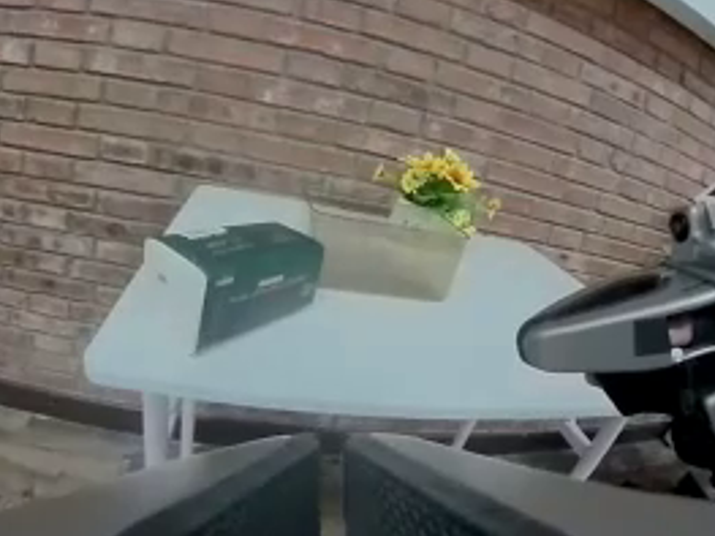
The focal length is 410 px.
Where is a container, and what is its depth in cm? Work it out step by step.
Position in the image: (373, 254)
Opposite edges: (383, 291), (389, 215)
Size in pixels = √((389 − 383)² + (291 − 215)²) = 76 px
True size ≈ 10.3 cm
Depth = focal length × true size ÷ size in pixels = 410 × 10.3 ÷ 76 = 55.6 cm
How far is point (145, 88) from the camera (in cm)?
76.5
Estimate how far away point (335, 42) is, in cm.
78.7
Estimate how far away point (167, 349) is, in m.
0.338
